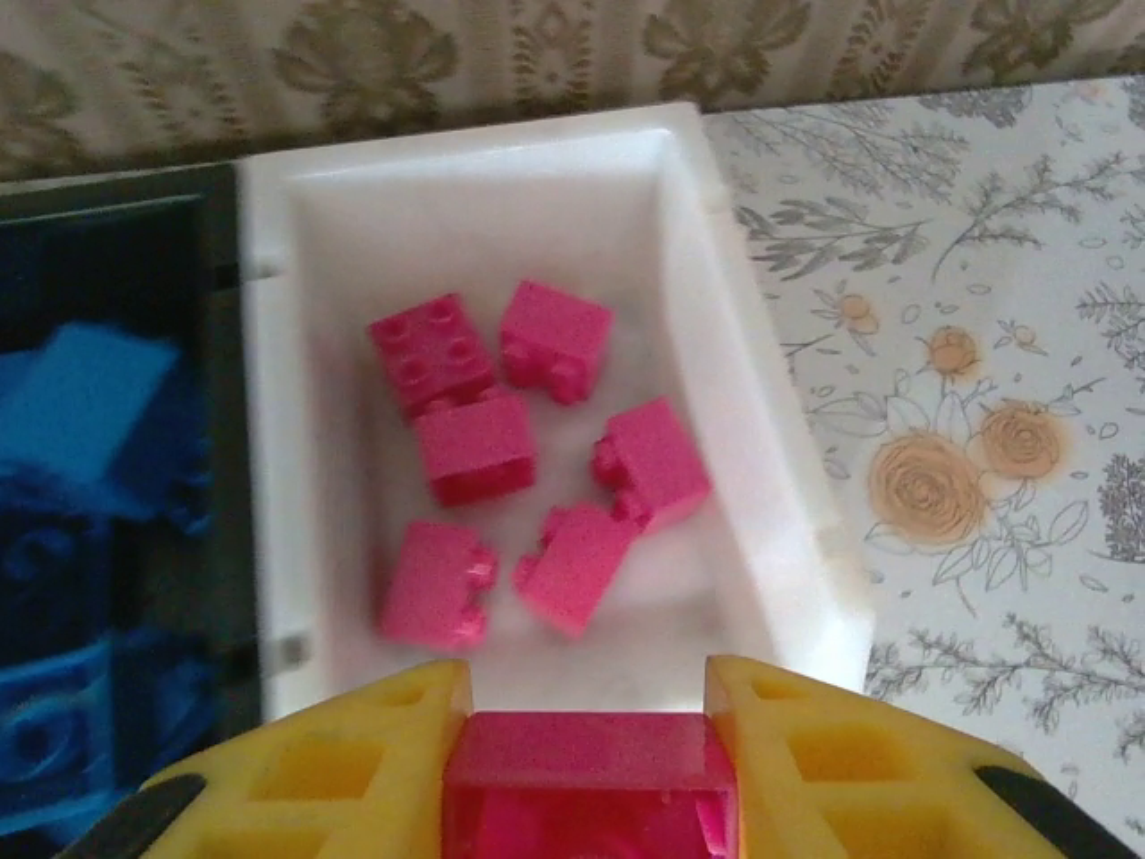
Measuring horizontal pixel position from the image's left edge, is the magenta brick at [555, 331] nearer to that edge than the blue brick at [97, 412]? No.
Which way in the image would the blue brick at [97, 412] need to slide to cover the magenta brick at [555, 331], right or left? Right.
